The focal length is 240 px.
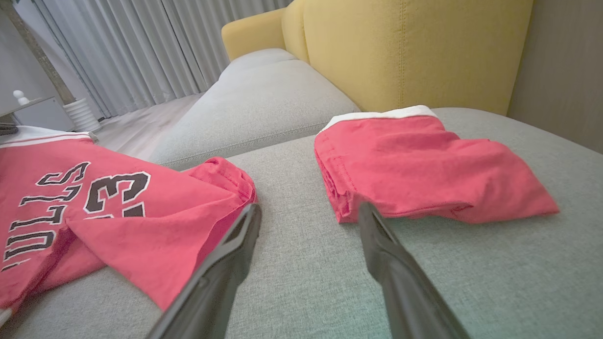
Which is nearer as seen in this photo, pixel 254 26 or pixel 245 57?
pixel 245 57

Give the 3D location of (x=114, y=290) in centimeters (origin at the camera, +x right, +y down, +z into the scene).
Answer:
(-15.2, 9.8, 18.6)

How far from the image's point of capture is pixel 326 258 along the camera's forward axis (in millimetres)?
175

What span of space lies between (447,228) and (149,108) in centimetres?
371.7

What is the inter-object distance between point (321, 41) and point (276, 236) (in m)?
1.034

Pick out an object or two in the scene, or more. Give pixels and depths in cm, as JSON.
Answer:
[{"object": "yellow backrest", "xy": [408, 44], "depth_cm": 48.4}]

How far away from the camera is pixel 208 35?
3.145 metres

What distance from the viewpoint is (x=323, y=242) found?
0.615ft

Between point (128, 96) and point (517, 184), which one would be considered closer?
point (517, 184)

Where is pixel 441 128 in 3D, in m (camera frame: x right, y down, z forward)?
(0.154, -0.045, 0.265)

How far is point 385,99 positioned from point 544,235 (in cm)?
46.7

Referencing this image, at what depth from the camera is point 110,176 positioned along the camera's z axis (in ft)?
0.876

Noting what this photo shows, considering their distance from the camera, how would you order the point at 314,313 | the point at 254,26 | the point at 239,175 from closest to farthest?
the point at 314,313, the point at 239,175, the point at 254,26

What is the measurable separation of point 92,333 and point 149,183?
0.141 m

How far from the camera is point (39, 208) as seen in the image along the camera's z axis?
0.783ft

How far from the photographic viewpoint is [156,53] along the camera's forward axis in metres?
3.123

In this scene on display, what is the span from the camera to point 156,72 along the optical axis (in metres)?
3.220

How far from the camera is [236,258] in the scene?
0.258 feet
